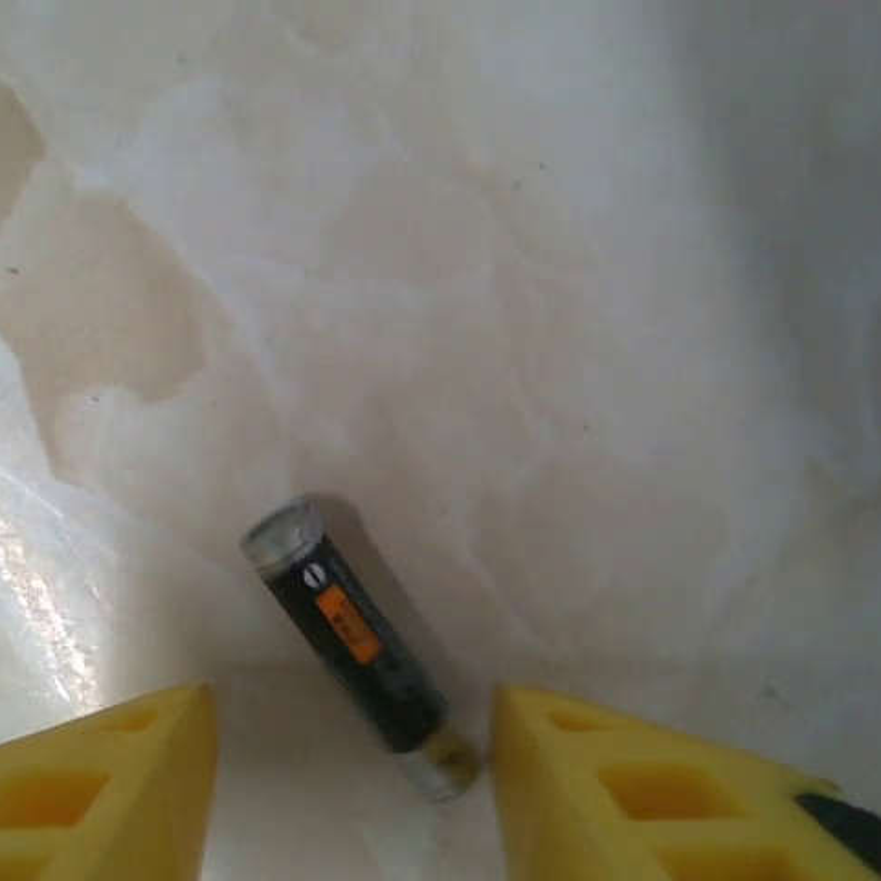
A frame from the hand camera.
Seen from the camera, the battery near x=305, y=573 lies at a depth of 86 millimetres.
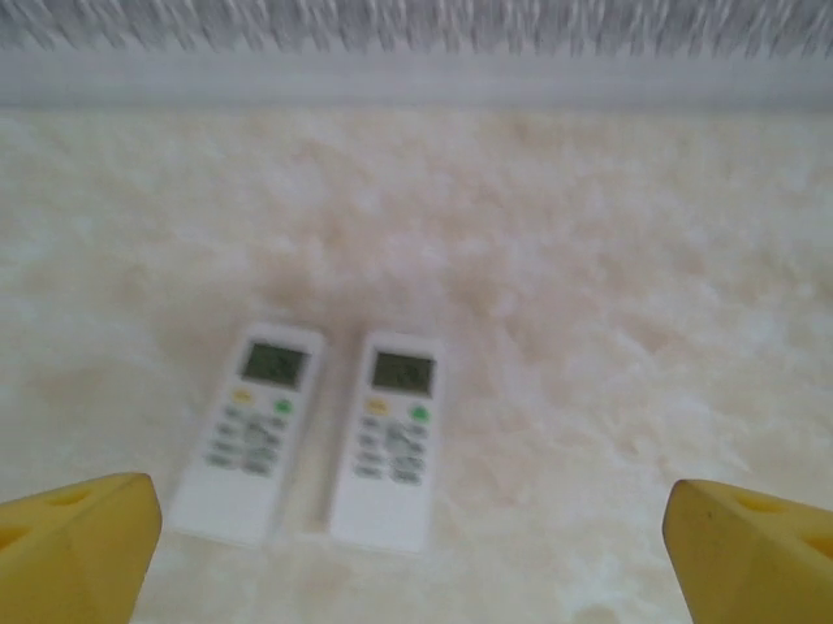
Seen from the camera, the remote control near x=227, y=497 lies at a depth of 273 millimetres.
